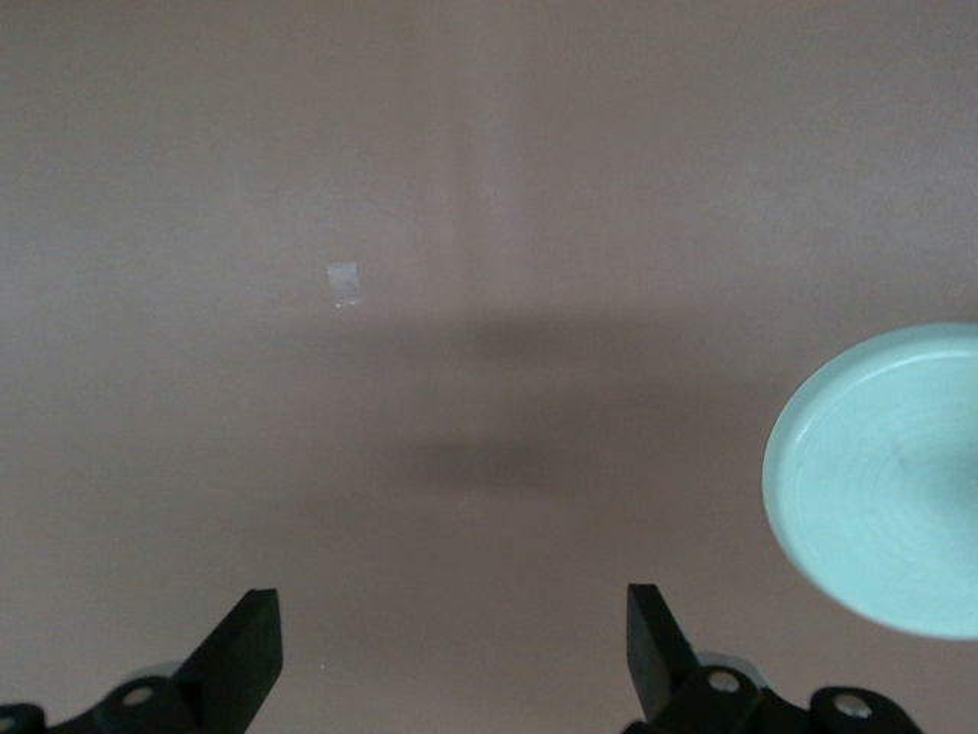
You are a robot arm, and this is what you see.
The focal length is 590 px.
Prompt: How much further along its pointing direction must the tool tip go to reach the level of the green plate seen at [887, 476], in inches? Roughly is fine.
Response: About 6in.

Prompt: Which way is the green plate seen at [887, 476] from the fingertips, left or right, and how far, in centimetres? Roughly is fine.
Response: Something like 22cm right.

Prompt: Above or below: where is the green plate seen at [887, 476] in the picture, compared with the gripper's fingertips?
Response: In the picture, the green plate seen at [887, 476] is above the gripper's fingertips.

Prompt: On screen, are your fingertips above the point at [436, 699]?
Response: Yes.

